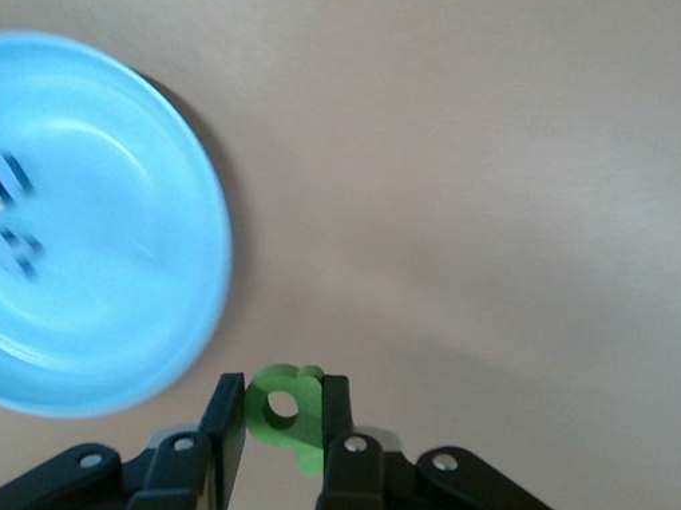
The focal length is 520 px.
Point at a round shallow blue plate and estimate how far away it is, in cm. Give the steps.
Position in the image: (56, 228)
Edges: (56, 36), (56, 415)
Apparent span = 415 − 36 = 379 px
Actual span ≈ 19.9 cm
Distance = focal length × actual span / apparent span = 520 × 19.9 / 379 = 27.3 cm
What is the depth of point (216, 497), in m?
0.12
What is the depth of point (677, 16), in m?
0.25
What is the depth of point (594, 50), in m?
0.26
